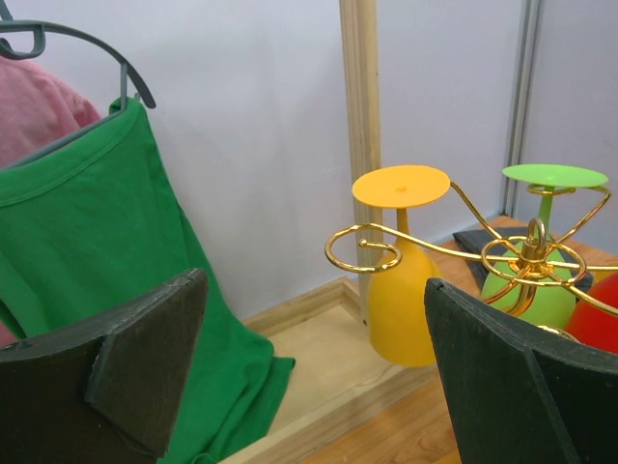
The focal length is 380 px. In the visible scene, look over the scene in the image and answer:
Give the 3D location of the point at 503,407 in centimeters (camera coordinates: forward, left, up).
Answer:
(8.7, -4.4, -4.0)

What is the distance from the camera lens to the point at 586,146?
78.7 centimetres

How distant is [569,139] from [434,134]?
304 mm

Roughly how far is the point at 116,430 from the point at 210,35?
1.797 feet

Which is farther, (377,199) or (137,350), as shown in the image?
(377,199)

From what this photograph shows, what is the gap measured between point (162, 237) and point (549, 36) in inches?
33.86

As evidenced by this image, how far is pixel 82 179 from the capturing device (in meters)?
0.33

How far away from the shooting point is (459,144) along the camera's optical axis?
32.95 inches

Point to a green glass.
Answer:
(553, 301)

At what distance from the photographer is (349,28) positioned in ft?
1.37

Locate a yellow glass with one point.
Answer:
(401, 280)

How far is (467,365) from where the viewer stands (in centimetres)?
10.7

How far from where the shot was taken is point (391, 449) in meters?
0.46

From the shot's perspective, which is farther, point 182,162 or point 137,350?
point 182,162

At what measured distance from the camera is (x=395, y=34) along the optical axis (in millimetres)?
660

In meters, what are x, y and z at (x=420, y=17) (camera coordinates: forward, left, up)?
(0.672, -0.190, 0.392)

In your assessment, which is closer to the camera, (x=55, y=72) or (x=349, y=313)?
(x=55, y=72)

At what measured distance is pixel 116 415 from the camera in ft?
0.28

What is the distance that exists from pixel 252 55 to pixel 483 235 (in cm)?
58.3
